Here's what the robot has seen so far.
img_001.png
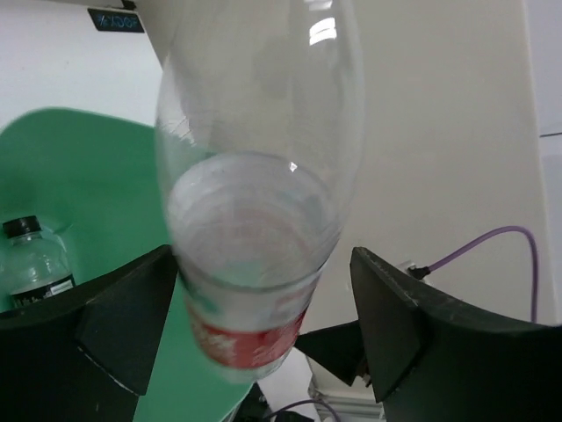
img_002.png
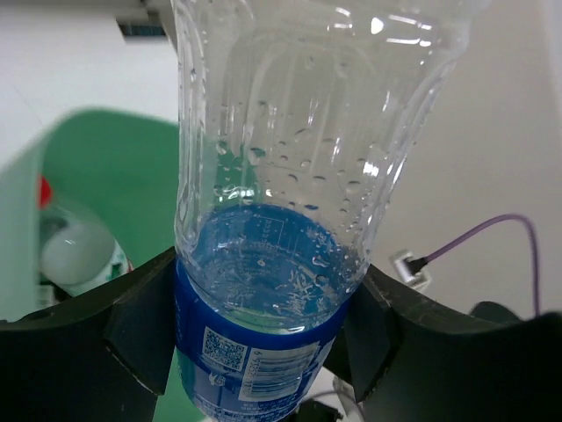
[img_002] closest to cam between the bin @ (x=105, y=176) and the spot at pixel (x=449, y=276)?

The closer one is the bin @ (x=105, y=176).

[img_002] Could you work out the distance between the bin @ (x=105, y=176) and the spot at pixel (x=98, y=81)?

About 25.6 cm apart.

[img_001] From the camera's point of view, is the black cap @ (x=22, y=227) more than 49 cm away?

no

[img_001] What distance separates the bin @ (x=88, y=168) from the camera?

28.7 cm from the camera.

